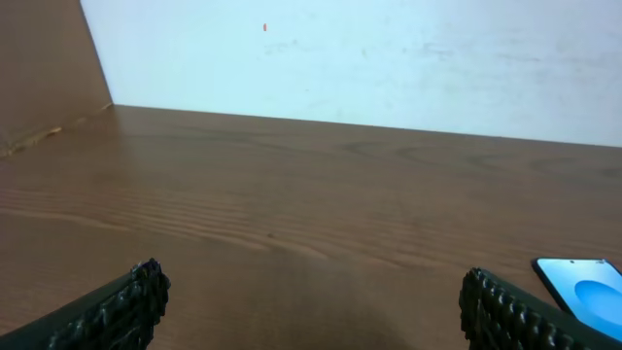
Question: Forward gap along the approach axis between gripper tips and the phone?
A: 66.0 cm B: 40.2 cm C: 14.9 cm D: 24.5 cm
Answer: C

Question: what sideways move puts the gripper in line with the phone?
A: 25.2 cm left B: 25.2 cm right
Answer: B

